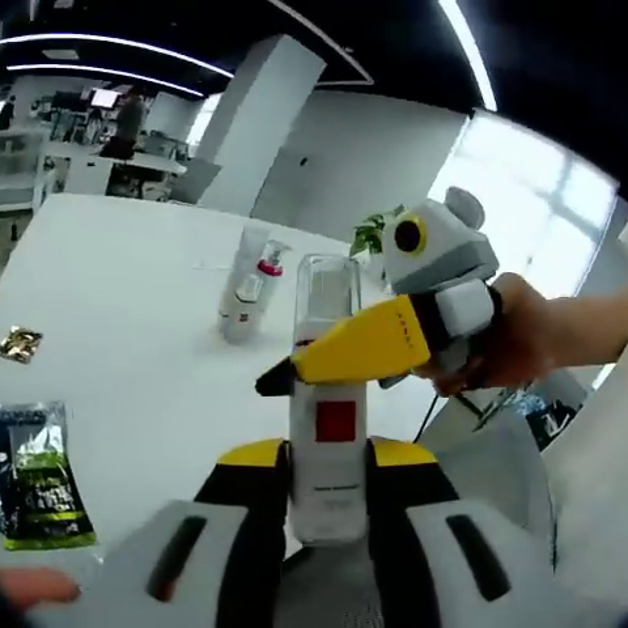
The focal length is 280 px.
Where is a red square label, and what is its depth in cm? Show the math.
Location: (326, 432)
Edge pixels: (315, 421), (355, 421)
Size in the image = 355 - 315 = 40 px
Actual size ≈ 1.5 cm
Distance from the camera = focal length · actual size / size in the image = 280 · 1.5 / 40 = 10.5 cm
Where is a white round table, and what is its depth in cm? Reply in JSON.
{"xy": [127, 315], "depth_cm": 35.2}
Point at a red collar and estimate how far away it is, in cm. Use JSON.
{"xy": [270, 270], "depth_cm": 42.9}
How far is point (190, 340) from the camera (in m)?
0.386
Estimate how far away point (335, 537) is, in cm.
7.6
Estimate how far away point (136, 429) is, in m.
0.223
